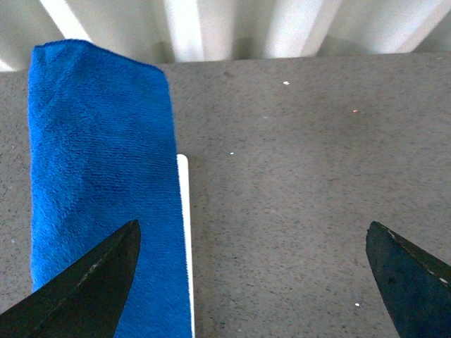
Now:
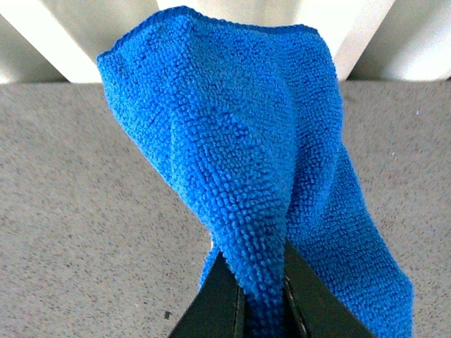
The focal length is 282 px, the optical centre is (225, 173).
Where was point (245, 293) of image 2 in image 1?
on the gripper
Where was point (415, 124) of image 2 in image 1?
[283, 92]
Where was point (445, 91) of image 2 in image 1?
[307, 65]
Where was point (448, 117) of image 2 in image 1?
[310, 85]
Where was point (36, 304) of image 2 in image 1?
out of view
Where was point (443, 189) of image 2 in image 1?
[304, 142]
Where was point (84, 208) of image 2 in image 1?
out of view
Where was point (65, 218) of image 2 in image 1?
out of view
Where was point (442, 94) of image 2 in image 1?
[305, 67]
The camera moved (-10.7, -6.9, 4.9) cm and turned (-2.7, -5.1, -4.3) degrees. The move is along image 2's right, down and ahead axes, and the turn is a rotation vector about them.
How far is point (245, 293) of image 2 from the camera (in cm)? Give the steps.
In image 1: it moves with the camera, so can't triangulate
Depth ~ 6.7 cm
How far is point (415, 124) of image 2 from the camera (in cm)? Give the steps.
In image 1: (283, 92)
Lens distortion: small
Without the rotation = (283, 92) rotated by (2.7, 5.1, 4.3) degrees = (317, 81)
Disparity in x = 317 - 415 = -98 px
Pixels from centre = 317 - 225 = 92 px
Depth = (focal length * move right - pixels from centre * move ahead) / disparity = (282 * (-10.7) - 92 * 4.9) / (-98) = (-3017.4 - 450.8) / (-98) = -3468.2 / (-98) = 35.4 cm
